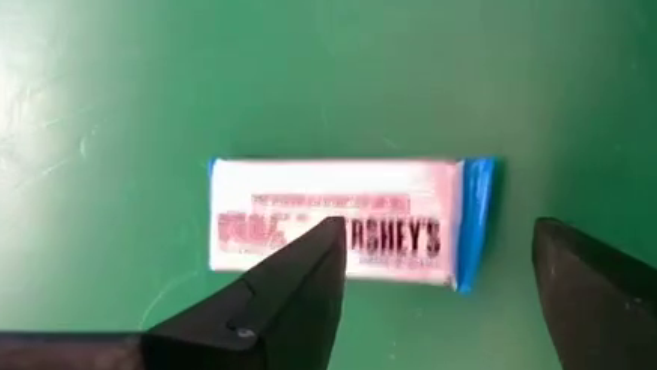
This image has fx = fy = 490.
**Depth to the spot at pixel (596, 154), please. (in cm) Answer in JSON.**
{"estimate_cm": 11}

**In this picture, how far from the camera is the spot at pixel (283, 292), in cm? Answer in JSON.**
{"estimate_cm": 8}

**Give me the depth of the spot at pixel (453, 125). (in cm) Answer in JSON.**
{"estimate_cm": 12}

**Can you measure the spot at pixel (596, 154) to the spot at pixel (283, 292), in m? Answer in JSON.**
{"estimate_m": 0.08}

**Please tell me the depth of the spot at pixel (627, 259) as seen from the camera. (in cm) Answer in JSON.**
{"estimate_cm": 8}

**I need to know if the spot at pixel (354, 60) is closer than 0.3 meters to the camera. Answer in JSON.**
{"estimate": true}

